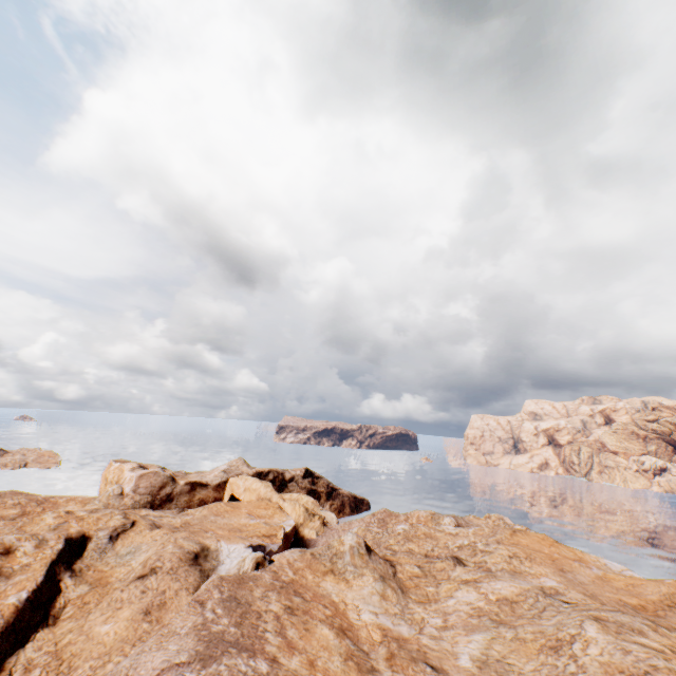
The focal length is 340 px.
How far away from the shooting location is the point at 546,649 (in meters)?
17.0

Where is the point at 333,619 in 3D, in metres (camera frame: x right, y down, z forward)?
(-0.27, 16.10, 19.33)

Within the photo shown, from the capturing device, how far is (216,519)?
4025 centimetres

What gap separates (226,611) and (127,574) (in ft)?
40.5

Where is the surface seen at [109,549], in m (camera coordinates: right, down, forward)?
(-18.88, 17.49, 27.91)

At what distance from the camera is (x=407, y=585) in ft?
82.0

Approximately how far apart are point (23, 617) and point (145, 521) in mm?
13718

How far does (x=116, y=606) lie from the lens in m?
20.8

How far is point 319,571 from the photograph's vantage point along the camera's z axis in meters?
24.5

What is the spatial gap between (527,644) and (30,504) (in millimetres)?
57898

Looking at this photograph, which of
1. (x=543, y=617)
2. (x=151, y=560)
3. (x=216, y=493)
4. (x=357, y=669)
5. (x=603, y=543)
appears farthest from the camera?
(x=603, y=543)

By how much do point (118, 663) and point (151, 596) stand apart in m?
4.87

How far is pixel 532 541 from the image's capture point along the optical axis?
31438 mm

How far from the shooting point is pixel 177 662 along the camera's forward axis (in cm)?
1389

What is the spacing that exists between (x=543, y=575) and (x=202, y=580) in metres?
25.0

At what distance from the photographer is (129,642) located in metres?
17.5

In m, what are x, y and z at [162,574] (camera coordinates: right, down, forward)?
(-11.36, 15.25, 21.83)

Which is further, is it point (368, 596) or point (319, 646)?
point (368, 596)

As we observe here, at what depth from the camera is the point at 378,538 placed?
123 ft

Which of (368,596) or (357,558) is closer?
(368,596)

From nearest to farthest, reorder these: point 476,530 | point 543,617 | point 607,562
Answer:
1. point 543,617
2. point 607,562
3. point 476,530

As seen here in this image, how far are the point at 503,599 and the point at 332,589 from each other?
1117 cm
